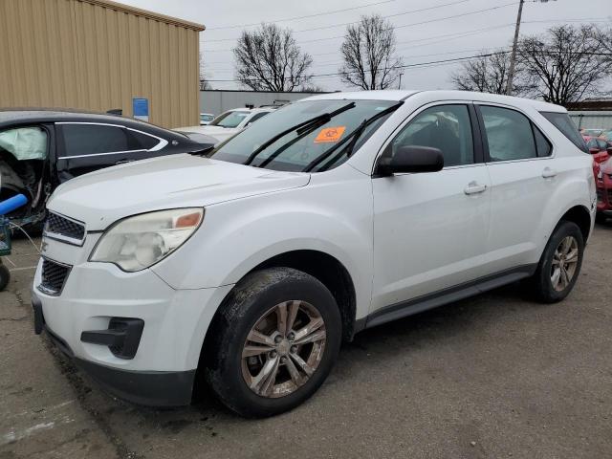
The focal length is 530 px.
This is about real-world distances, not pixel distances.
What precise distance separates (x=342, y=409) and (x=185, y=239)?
1.28 metres

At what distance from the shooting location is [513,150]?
3.99 meters

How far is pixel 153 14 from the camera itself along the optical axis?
10438 mm

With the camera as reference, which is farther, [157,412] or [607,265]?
[607,265]

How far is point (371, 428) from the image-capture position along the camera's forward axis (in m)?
2.66

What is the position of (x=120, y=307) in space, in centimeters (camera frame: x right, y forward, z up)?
(-80, 228, -34)

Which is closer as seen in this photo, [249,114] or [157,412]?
[157,412]

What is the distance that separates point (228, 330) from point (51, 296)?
0.87 metres

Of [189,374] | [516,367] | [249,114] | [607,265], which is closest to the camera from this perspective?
[189,374]

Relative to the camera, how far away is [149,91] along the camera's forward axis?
35.4 feet

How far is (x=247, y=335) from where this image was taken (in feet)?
8.16

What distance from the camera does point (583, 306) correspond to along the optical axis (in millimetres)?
4590

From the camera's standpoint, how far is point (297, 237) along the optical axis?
2629 mm

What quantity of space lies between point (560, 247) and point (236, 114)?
10.6 metres

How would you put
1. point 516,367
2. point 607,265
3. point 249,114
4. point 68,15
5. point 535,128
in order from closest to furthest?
1. point 516,367
2. point 535,128
3. point 607,265
4. point 68,15
5. point 249,114

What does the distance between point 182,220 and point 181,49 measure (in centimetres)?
984

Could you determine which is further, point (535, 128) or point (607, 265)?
point (607, 265)

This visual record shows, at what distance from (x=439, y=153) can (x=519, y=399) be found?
1.46m

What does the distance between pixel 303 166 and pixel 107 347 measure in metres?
1.40

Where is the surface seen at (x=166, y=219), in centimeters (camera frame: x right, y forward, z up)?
(-62, 235, 4)

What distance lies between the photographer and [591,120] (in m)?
33.7

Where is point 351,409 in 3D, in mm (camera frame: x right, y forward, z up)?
(244, 2832, -967)

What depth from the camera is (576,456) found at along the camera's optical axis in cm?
249
